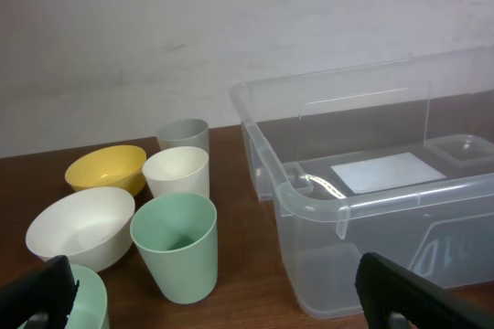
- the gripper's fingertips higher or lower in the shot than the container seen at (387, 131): Lower
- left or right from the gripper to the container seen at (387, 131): Right
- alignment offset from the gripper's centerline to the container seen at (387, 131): 253 millimeters right, 77 millimeters down
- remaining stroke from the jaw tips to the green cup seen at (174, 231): 167 millimeters
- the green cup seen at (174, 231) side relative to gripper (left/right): Left
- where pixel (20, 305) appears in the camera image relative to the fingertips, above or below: Below
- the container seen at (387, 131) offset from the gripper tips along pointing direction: 351 millimeters
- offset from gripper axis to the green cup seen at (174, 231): 45 millimeters left, 118 millimeters down
